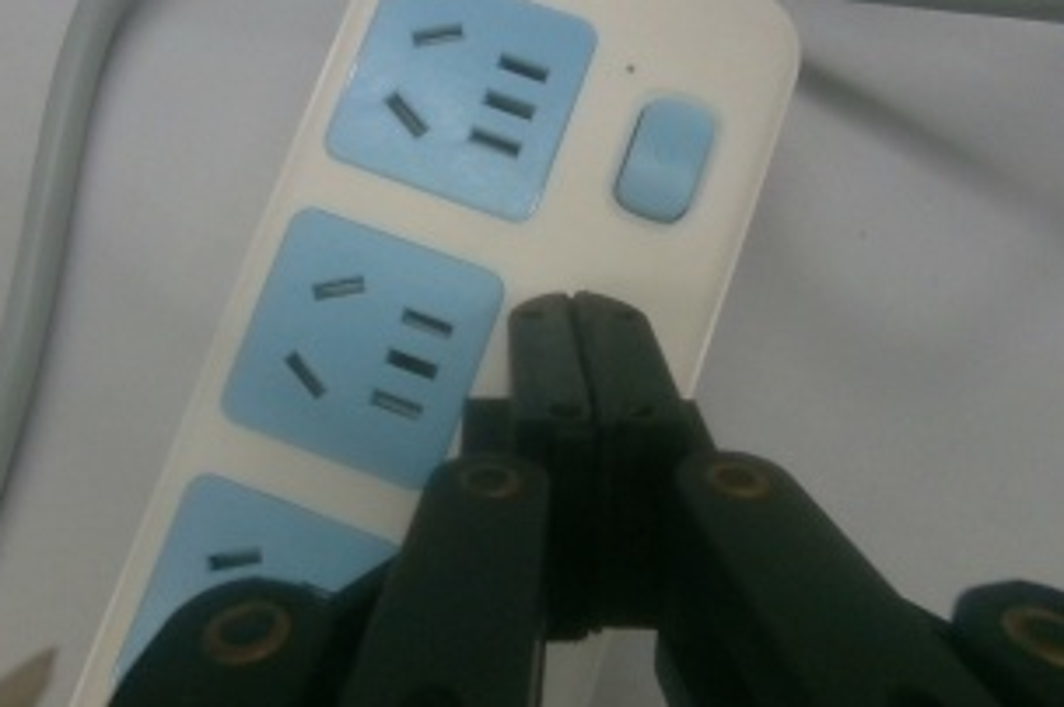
How far does the power strip lie from the point of view of this shot?
=> approx. 11.7 cm
open gripper how much for the small blue switch?
=> approx. 1.1 cm
Figure out the length of the small blue switch.
=> approx. 1.9 cm
What's the z-distance of the small blue switch from the camera?
=> approx. 11.6 cm
